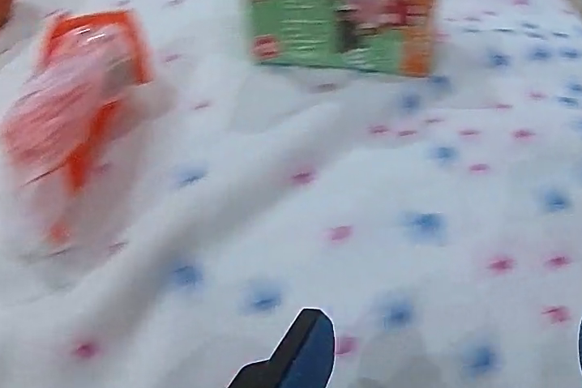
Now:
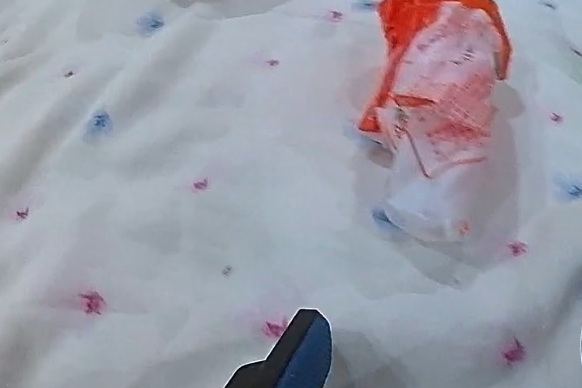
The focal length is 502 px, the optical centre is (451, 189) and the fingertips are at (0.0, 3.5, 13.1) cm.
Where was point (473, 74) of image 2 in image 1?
[49, 98]
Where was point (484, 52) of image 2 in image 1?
[81, 69]
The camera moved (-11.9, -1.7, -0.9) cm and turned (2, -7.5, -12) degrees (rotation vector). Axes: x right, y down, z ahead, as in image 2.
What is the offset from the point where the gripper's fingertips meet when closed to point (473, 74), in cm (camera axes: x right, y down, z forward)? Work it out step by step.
Same point in image 1: (49, 98)
Lens distortion: too large to triangulate
Estimated depth ≈ 15.6 cm
Right of the camera = (x - centre x) * depth / focal length = (473 - 451) * 15.6 / 502 = 0.7 cm
Down from the camera = (y - centre y) * depth / focal length = (74 - 189) * 15.6 / 502 = -3.6 cm
Offset = (right, down, depth) - fingertips = (0.7, -3.6, 15.6) - (0.0, 3.5, 13.1) = (0.7, -7.1, 2.5) cm
Between the fingers? no
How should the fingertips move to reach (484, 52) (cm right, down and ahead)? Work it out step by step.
Same point in image 1: (81, 69)
Lens distortion: too large to triangulate
Estimated depth ≈ 17.5 cm
Right of the camera = (x - centre x) * depth / focal length = (484 - 451) * 17.5 / 502 = 1.2 cm
Down from the camera = (y - centre y) * depth / focal length = (52 - 189) * 17.5 / 502 = -4.8 cm
Offset = (right, down, depth) - fingertips = (1.2, -4.8, 17.5) - (0.0, 3.5, 13.1) = (1.2, -8.3, 4.4) cm
Between the fingers? no
